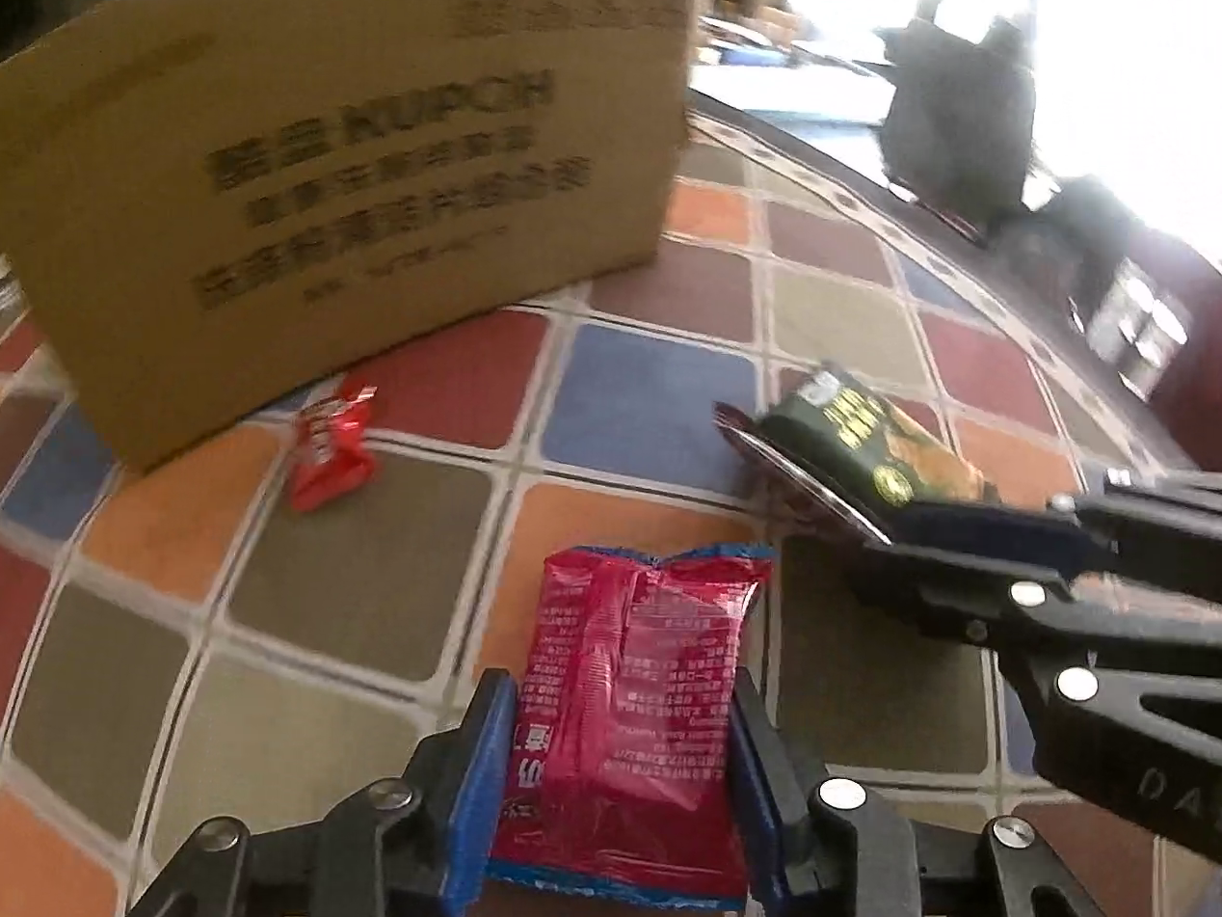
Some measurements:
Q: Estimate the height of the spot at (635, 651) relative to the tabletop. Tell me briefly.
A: The spot at (635, 651) is 0.029 m above the tabletop.
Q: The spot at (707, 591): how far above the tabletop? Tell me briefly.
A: Relative to the tabletop, the height of the spot at (707, 591) is 0.031 m.
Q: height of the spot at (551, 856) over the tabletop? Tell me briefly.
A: Relative to the tabletop, the height of the spot at (551, 856) is 0.024 m.
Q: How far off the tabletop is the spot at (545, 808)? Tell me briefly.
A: Relative to the tabletop, the height of the spot at (545, 808) is 0.028 m.
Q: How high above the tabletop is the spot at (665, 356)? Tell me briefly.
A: Measured up from the tabletop, the spot at (665, 356) is at 0.000 m.
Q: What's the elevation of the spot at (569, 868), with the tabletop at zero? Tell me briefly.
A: Measured up from the tabletop, the spot at (569, 868) is at 0.024 m.
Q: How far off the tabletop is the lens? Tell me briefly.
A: The lens's height over the tabletop is 0.140 m.
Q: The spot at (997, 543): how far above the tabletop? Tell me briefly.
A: Measured up from the tabletop, the spot at (997, 543) is at 0.040 m.
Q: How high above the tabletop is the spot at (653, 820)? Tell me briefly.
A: Measured up from the tabletop, the spot at (653, 820) is at 0.032 m.
